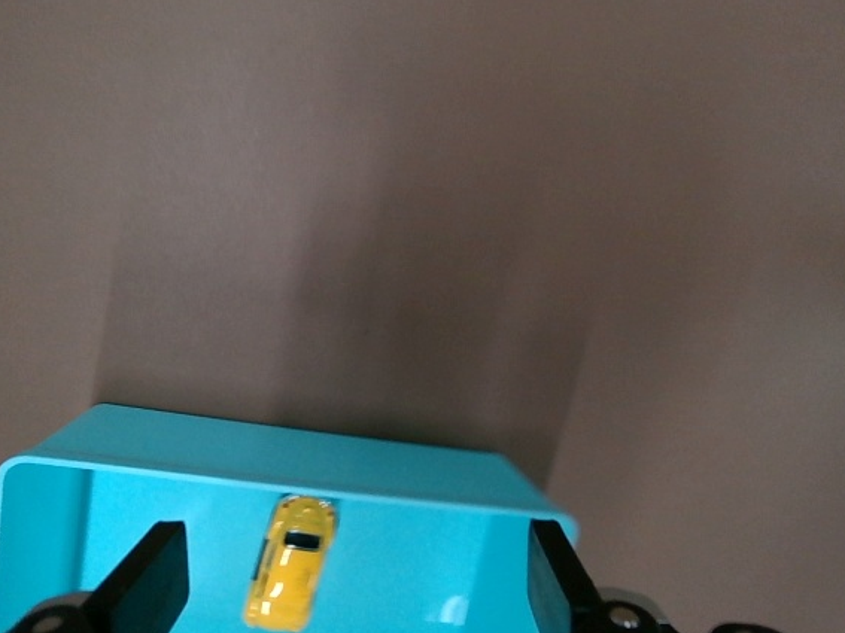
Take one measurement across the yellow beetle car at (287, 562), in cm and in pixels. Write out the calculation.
Physical size: about 4.3 cm
Endpoints: (260, 555), (319, 572)
Apparent size = sqrt((319 - 260)^2 + (572 - 555)^2) = 61 px
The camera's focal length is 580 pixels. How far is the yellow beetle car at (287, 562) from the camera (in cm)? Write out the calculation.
Distance from the camera = focal length * physical size / apparent size = 580 * 4.3 / 61 = 40.9 cm
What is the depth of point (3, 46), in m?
0.33
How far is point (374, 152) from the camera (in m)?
0.38
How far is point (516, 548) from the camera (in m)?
0.41
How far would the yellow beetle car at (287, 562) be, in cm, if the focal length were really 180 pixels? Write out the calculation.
Distance from the camera = focal length * physical size / apparent size = 180 * 4.3 / 61 = 12.7 cm
